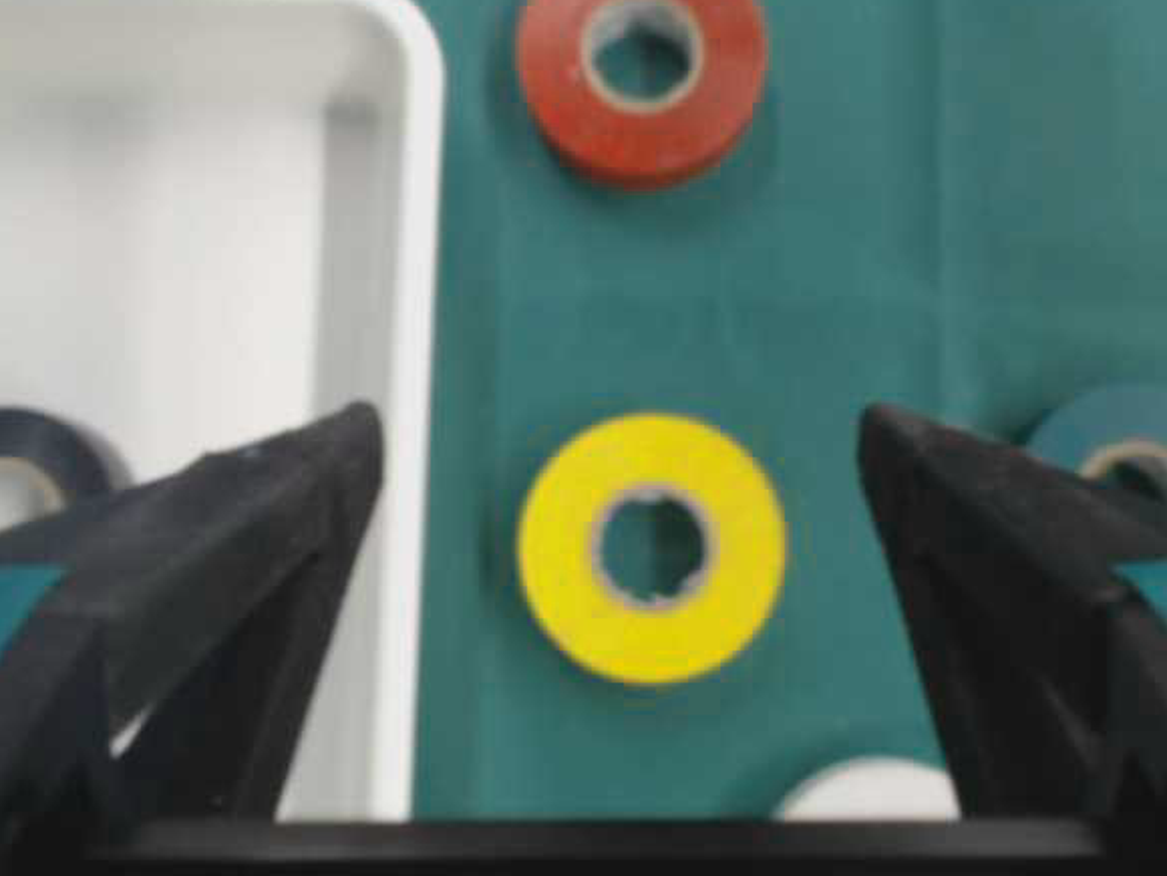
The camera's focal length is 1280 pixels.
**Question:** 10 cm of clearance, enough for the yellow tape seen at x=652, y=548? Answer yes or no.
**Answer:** Yes.

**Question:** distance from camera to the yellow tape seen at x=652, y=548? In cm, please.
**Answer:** 38.3

